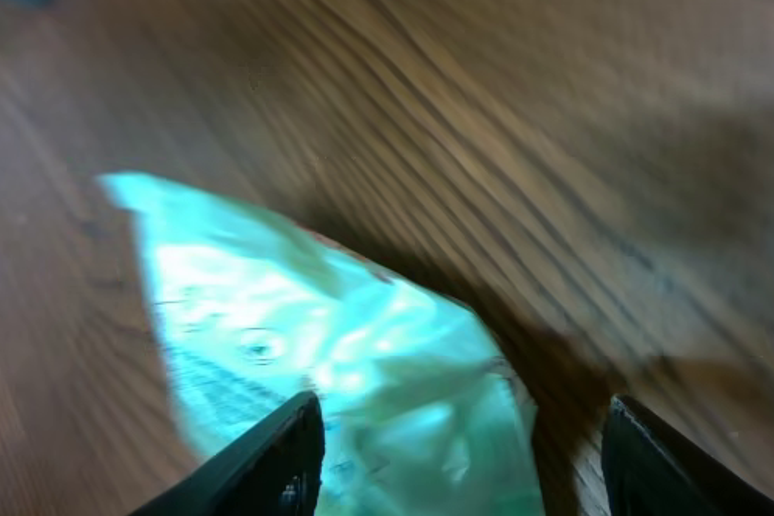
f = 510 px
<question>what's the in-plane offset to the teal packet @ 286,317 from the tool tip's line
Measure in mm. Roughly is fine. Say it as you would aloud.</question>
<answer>left by forty millimetres, up by six millimetres</answer>
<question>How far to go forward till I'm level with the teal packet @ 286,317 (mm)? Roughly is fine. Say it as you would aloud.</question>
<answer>twenty-five millimetres</answer>
